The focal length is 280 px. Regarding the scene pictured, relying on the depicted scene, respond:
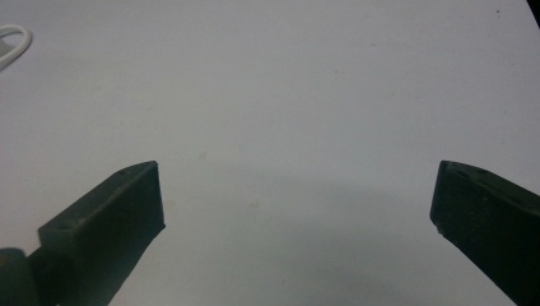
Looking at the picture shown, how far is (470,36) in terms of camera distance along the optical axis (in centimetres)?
25.1

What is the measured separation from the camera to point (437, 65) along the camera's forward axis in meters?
0.233

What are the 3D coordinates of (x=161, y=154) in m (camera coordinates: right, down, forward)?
(-0.083, 0.002, 0.212)

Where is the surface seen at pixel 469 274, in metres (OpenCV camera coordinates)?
(0.100, 0.061, 0.138)

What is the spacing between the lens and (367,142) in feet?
0.638

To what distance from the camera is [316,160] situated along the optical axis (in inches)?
7.52

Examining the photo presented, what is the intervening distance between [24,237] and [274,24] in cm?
28.9

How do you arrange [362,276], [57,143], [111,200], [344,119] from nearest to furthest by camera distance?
[111,200] < [362,276] < [344,119] < [57,143]

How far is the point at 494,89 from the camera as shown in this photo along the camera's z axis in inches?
8.23

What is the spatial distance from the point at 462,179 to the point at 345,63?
7.58 inches

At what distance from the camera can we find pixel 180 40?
1.040ft

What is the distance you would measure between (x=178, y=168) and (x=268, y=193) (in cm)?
7.0

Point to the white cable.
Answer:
(27, 38)

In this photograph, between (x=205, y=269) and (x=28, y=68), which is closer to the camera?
(x=205, y=269)

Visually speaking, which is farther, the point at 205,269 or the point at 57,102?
the point at 57,102

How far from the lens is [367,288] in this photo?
14.0 cm

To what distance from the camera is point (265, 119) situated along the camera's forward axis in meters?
0.221

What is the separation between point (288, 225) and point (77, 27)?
415mm
